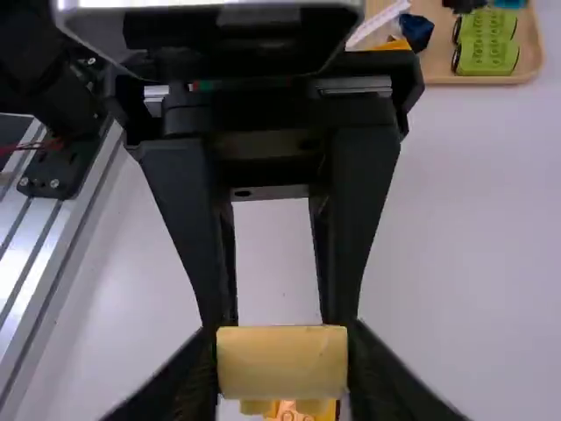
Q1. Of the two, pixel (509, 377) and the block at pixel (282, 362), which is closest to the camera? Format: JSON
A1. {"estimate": "block at pixel (282, 362)"}

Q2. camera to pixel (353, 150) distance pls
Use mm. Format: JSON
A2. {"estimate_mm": 102}

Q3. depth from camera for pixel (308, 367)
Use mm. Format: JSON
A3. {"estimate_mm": 82}

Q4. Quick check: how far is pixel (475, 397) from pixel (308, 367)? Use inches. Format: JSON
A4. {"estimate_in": 9.7}

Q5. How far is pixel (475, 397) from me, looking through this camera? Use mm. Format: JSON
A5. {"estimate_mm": 257}

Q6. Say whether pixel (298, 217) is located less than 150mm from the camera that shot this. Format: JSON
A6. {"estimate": false}

